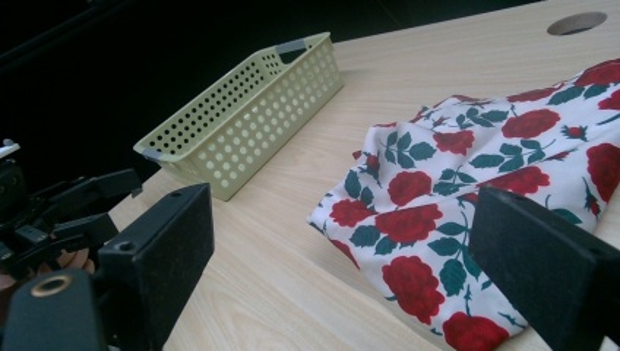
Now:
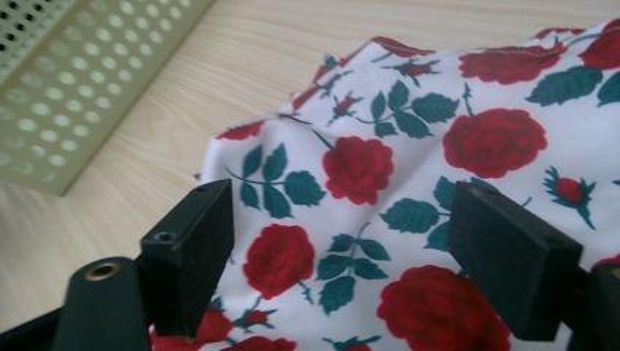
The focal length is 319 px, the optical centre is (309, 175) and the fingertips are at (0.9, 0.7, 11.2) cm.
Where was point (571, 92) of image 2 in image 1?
[570, 97]
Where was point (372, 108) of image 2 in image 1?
[456, 120]
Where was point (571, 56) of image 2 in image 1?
[568, 84]
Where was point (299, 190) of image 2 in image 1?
[419, 152]
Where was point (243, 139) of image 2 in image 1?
[387, 127]
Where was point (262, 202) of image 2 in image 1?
[397, 160]
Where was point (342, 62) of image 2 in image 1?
[434, 106]
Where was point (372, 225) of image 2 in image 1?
[464, 166]
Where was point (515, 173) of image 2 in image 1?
[545, 132]
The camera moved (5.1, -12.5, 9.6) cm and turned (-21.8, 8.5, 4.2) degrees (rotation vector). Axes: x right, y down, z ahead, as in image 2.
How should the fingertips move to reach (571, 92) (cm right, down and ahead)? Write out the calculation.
Same point in image 1: (570, 97)
Lens distortion: small
With the camera's turn undone = (570, 97) rotated by (21.8, -8.5, -4.2) degrees = (527, -55)
Shift in y = -55 − 92 = -147 px
Pixels from centre = -55 − 175 = -230 px
Depth = (focal length × move down − pixels from centre × move ahead) ÷ shift = (319 × (-12.5) − (-230) × 9.6) ÷ (-147) = (-3987.5 − (-2208)) ÷ (-147) = -1779.5 ÷ (-147) = 12.1 cm
Right of the camera = (x − centre x) × depth ÷ focal length = (571 − 309) × 12.1 ÷ 319 = 9.9 cm
Down from the camera = (y − centre y) × depth ÷ focal length = (92 − 175) × 12.1 ÷ 319 = -3.1 cm
Offset = (right, down, depth) − fingertips = (9.9, -3.1, 12.1) − (0.9, 0.7, 11.2) = (9.0, -3.8, 0.9) cm
Is that point where the fingertips would close? no
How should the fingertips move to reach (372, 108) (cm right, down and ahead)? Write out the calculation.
Same point in image 1: (456, 120)
Lens distortion: small
With the camera's turn undone = (456, 120) rotated by (21.8, -8.5, -4.2) degrees = (410, -24)
Shift in y = -24 − 108 = -132 px
Pixels from centre = -24 − 175 = -199 px
Depth = (focal length × move down − pixels from centre × move ahead) ÷ shift = (319 × (-12.5) − (-199) × 9.6) ÷ (-132) = (-3987.5 − (-1910.4)) ÷ (-132) = -2077.1 ÷ (-132) = 15.7 cm
Right of the camera = (x − centre x) × depth ÷ focal length = (372 − 309) × 15.7 ÷ 319 = 3.1 cm
Down from the camera = (y − centre y) × depth ÷ focal length = (108 − 175) × 15.7 ÷ 319 = -3.3 cm
Offset = (right, down, depth) − fingertips = (3.1, -3.3, 15.7) − (0.9, 0.7, 11.2) = (2.2, -4.0, 4.5) cm
Is that point where the fingertips would close? no
